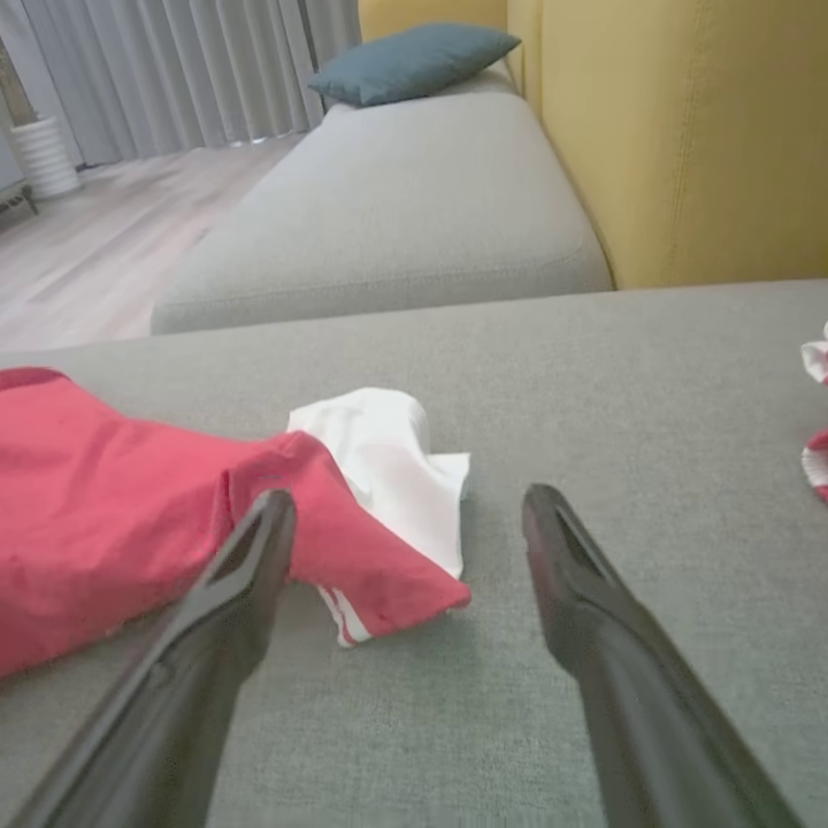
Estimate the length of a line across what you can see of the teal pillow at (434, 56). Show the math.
True size ≈ 53.9 cm
Endpoints: (320, 93), (508, 33)
Apparent size = √((508 − 320)² + (93 − 33)²) = 197 px
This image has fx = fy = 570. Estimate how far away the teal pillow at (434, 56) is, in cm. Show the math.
Distance = focal length × true size ÷ apparent size = 570 × 53.9 ÷ 197 = 156.0 cm
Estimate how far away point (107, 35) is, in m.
3.253
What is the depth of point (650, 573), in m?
0.230
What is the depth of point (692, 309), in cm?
39.6
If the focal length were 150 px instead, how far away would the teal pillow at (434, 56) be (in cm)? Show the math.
Distance = focal length × true size ÷ apparent size = 150 × 53.9 ÷ 197 = 41.0 cm
